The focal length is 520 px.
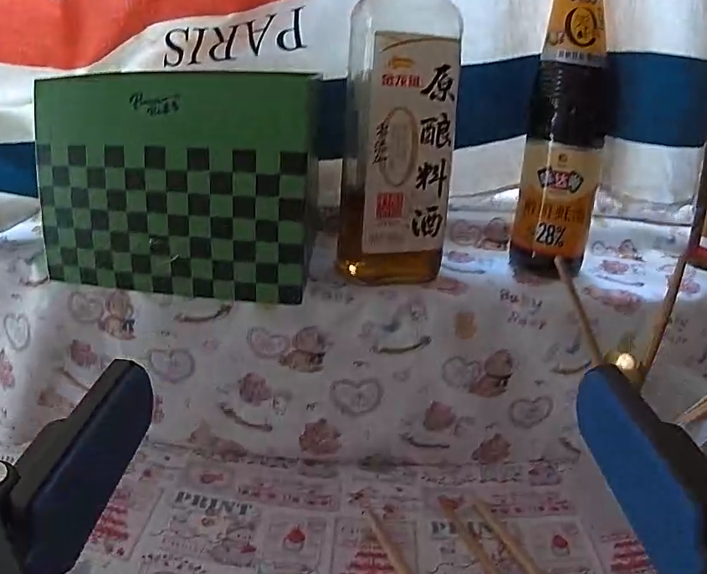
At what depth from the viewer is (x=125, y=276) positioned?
30.2 centimetres

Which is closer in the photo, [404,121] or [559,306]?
[404,121]

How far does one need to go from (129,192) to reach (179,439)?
0.643 ft

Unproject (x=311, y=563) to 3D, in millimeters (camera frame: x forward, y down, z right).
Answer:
(289, 175, -26)

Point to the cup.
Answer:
(694, 408)

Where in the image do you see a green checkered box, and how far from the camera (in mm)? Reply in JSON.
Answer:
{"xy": [180, 187], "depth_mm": 277}

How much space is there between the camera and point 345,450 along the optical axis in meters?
0.372

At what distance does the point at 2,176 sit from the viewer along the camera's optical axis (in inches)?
12.98

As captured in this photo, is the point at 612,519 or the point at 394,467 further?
the point at 394,467

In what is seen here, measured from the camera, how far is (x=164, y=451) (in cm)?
37.2

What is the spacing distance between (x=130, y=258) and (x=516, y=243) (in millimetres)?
277

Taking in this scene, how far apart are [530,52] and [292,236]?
0.227 m

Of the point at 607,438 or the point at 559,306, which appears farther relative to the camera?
the point at 559,306

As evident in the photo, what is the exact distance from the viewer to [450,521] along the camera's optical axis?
0.329m

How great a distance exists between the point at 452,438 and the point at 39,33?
44.8cm

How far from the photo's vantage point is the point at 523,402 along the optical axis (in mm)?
366

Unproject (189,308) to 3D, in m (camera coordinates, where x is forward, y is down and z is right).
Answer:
(0.331, 0.016, -0.109)

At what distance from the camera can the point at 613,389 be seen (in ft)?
0.318

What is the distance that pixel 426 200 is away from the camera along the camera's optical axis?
0.326m
